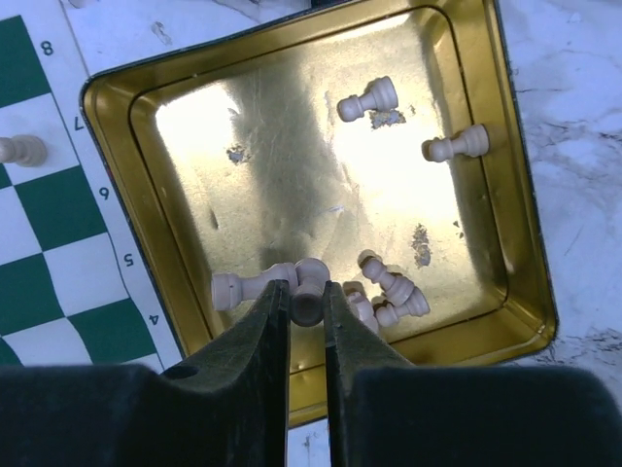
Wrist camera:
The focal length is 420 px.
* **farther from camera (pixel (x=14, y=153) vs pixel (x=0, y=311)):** Pixel (x=0, y=311).
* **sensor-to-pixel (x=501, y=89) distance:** 0.177 meters.
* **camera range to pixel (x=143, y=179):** 0.206 meters.
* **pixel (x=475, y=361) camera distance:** 0.202 meters.
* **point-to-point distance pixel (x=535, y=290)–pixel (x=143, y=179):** 0.197 meters.
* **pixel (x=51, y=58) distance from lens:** 0.210 meters.
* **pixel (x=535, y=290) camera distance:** 0.200 meters.
